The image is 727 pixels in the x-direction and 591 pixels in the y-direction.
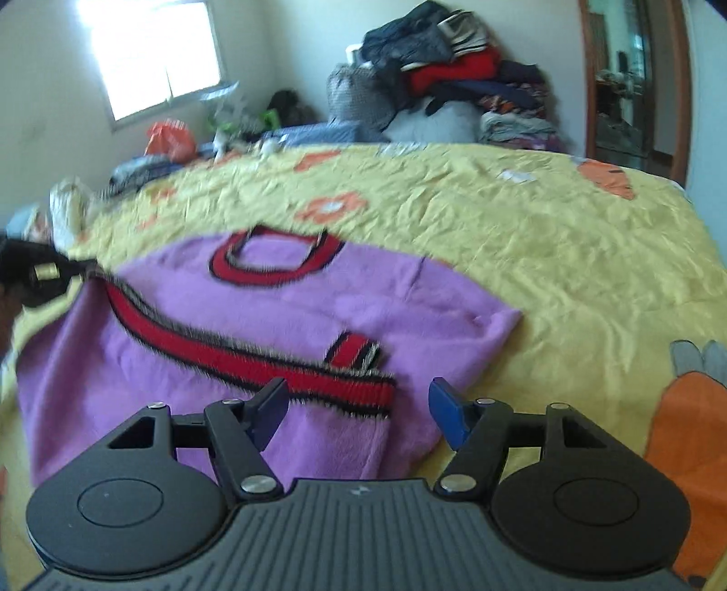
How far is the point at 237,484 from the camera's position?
0.182 ft

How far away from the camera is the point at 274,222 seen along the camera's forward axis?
44.2 cm

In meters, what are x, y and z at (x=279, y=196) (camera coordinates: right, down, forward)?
(-0.137, -0.184, 0.534)

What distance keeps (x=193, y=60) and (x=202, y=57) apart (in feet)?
0.29

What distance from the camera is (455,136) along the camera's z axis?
169.1cm

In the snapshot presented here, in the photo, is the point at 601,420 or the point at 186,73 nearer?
the point at 601,420

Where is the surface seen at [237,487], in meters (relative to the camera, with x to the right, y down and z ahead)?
(-0.023, 0.034, 0.055)

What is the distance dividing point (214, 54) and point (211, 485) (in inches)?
129.32

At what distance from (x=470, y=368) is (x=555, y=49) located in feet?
7.73

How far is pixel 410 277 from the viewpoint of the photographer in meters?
0.26

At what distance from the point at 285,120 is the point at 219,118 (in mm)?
584

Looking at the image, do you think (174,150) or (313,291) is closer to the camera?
(313,291)

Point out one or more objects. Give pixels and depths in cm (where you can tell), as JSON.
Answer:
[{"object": "window", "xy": [155, 59]}, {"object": "yellow bedspread", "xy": [523, 255], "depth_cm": 27.5}, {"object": "purple sweater", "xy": [282, 314], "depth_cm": 25.6}]

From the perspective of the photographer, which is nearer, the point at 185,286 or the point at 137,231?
the point at 185,286

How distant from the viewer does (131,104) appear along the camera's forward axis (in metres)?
1.77

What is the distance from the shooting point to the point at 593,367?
16.8 centimetres

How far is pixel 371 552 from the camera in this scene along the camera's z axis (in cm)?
4.1

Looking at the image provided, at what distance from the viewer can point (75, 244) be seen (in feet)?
2.17
